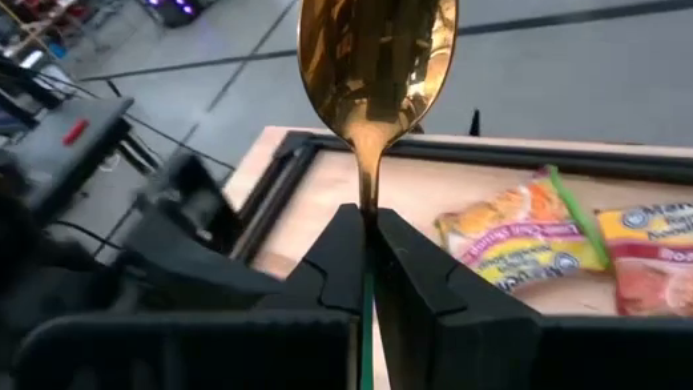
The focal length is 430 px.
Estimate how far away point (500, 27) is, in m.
2.108
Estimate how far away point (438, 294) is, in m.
0.063
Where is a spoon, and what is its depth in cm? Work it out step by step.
Location: (379, 37)
Edge pixels: (298, 61), (451, 61)
Size in pixels = 451 - 298 = 153 px
Actual size: about 3.6 cm
Depth = focal length * actual size / size in pixels = 430 * 3.6 / 153 = 10.1 cm
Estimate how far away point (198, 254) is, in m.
0.162
